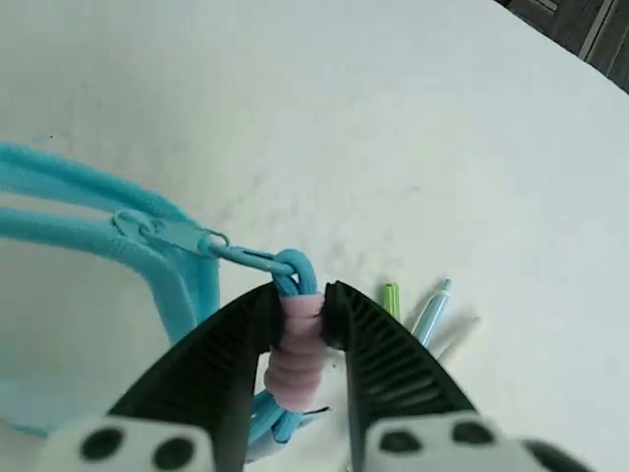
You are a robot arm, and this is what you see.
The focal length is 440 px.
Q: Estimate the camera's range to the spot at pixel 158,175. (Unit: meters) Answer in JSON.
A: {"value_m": 0.305}
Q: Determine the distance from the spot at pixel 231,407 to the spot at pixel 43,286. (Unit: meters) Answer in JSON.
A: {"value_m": 0.249}
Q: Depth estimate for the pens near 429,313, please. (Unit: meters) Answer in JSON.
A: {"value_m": 0.323}
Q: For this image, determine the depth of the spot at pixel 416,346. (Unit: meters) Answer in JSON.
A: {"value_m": 0.106}
